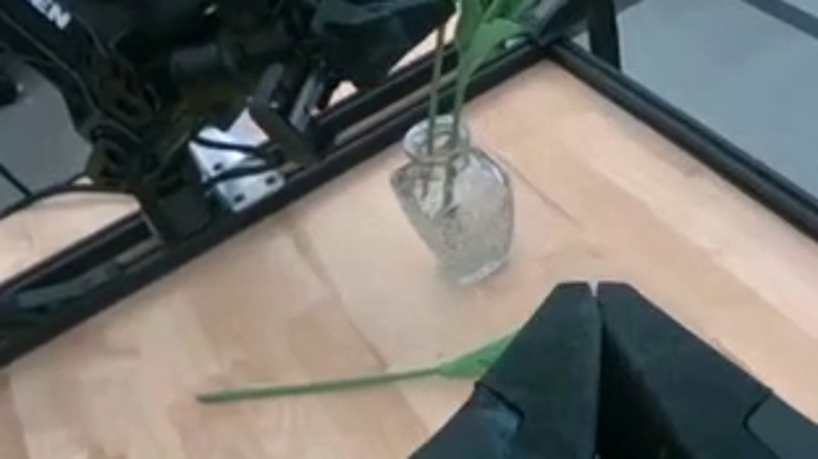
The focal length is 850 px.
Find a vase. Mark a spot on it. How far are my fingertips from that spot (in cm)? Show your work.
Where the fingertips would meet: pixel (600, 310), depth ≈ 10.9 cm
Vase: pixel (452, 184), depth ≈ 58.5 cm
Forward = object depth - fingertip depth = 58.5 - 10.9 = 47.6 cm
Right of the fingertips ≈ -5.6 cm
Down from the fingertips ≈ -0.5 cm
Distance = √(forward² + right² + down²) = √(47.6² + (-5.6)² + (-0.5)²) = 47.9 cm
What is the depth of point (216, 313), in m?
0.665
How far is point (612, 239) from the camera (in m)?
0.653
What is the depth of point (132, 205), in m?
0.764
